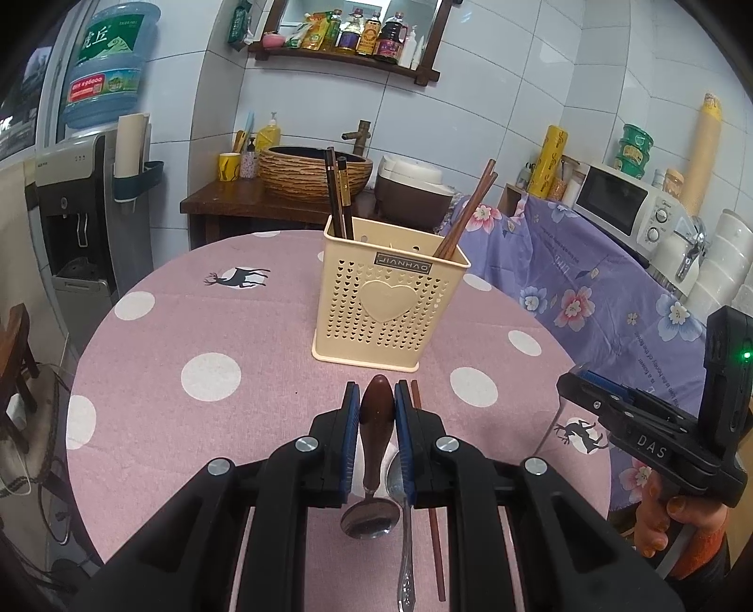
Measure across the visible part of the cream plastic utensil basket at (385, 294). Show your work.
Actual span: about 13.0 cm
Edges: (321, 287), (447, 304)
Span in pixels = sqrt((447 - 321)^2 + (304 - 287)^2) = 127 px
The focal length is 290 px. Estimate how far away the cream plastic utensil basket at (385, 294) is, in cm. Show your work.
Depth = focal length * actual span / span in pixels = 290 * 13.0 / 127 = 29.7 cm
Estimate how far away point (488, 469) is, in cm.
6.2
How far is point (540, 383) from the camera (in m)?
0.393
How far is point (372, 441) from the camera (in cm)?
11.8
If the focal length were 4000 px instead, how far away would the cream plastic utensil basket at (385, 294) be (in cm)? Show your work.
Depth = focal length * actual span / span in pixels = 4000 * 13.0 / 127 = 409.4 cm
